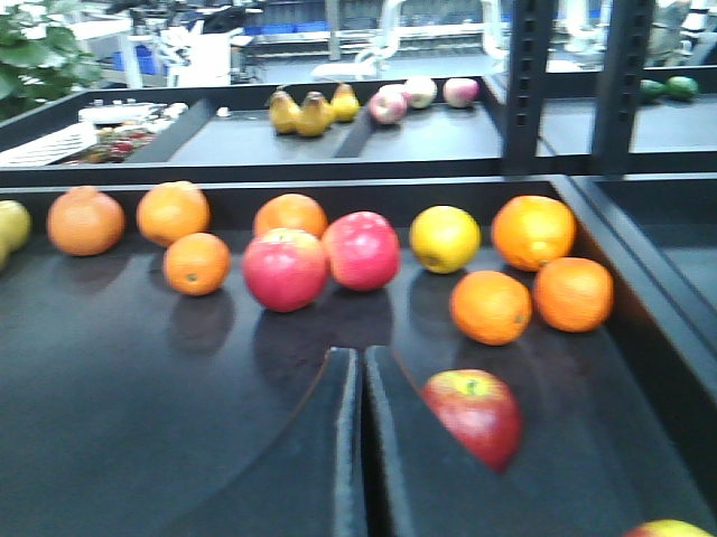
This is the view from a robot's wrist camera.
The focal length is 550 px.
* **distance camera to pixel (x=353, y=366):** 10.7 cm
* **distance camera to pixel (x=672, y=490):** 40.1 cm
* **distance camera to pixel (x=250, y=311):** 64.9 cm
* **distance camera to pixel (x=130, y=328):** 63.0 cm
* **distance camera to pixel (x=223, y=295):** 68.5 cm
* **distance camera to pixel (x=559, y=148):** 93.5 cm
